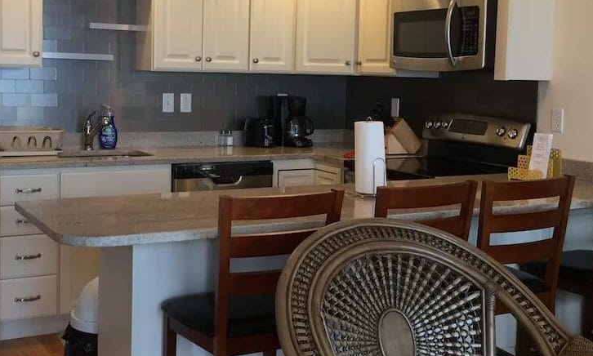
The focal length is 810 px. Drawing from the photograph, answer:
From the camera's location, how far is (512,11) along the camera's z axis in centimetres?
375

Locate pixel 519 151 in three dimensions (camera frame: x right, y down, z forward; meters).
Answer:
(1.10, -0.13, 4.03)

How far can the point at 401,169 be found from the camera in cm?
411

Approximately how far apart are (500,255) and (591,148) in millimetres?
1292

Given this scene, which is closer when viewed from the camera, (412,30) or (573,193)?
(573,193)

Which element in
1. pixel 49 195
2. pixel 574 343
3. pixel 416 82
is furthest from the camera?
pixel 416 82

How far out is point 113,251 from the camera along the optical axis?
262 centimetres

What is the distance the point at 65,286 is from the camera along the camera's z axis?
161 inches

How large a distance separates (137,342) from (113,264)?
0.27 meters

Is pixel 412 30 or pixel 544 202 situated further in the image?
pixel 412 30

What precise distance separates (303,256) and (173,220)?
630mm

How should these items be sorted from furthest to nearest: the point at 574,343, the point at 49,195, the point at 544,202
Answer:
the point at 49,195
the point at 544,202
the point at 574,343

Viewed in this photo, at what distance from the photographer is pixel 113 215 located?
2513 millimetres

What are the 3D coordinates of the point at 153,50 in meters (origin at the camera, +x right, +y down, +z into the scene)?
(-0.79, -0.71, 4.45)

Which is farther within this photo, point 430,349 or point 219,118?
point 219,118

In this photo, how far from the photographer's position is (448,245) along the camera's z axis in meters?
2.15

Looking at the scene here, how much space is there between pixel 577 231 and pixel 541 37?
957 mm

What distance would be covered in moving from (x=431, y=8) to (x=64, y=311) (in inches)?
95.1

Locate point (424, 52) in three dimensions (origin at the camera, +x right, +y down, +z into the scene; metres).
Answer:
(0.66, -0.65, 4.16)

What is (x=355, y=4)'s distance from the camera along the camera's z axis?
4.80m

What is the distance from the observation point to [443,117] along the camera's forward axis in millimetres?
4524

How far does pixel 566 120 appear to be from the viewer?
3.85m

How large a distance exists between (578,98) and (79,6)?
2.71m
